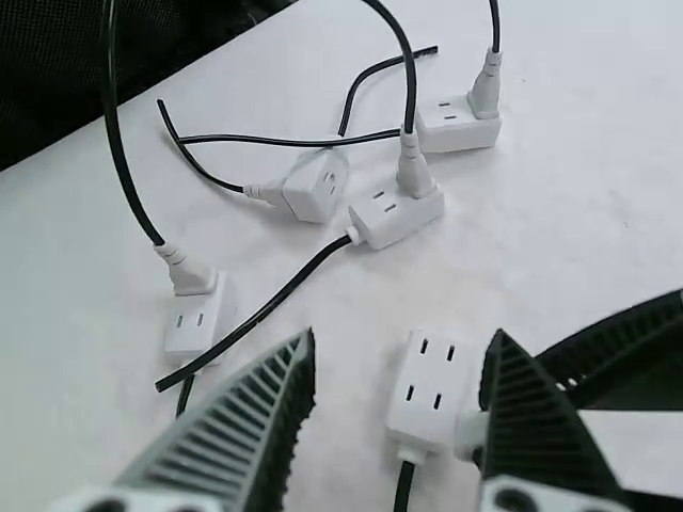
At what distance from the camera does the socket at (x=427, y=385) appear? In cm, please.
about 19.1 centimeters
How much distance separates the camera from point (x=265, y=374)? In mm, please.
about 110 millimeters
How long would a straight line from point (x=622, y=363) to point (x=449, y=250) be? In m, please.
about 0.145 meters
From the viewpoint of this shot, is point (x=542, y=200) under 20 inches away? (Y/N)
Y
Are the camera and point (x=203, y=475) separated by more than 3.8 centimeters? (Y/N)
Y
